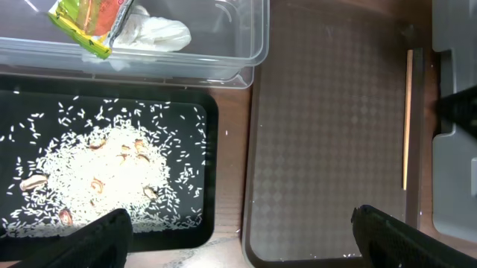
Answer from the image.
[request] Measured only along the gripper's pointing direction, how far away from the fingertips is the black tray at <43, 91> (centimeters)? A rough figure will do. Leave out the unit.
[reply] 21
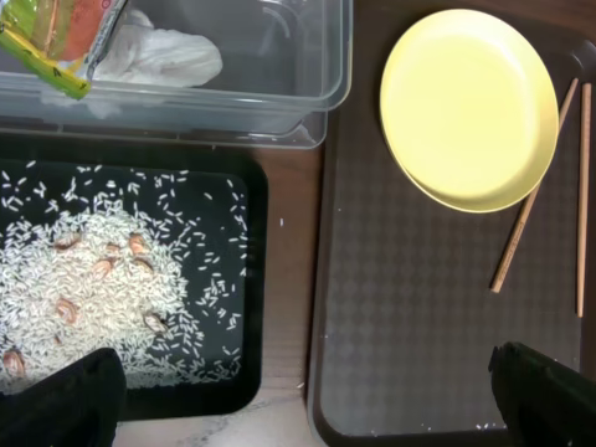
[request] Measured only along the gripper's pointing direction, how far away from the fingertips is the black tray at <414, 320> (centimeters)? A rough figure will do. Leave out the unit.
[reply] 22
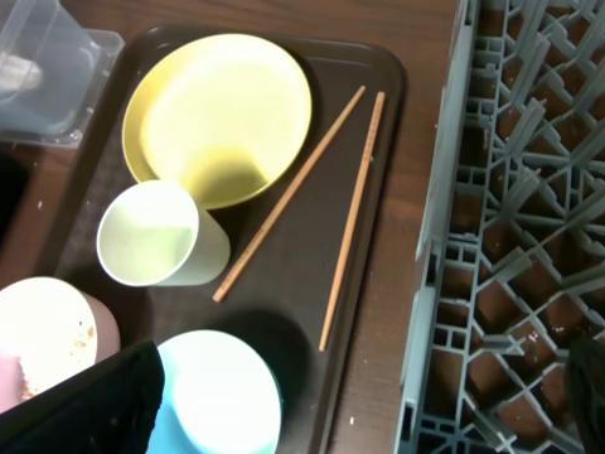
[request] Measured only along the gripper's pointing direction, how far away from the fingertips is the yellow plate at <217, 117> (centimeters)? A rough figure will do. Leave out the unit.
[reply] 33
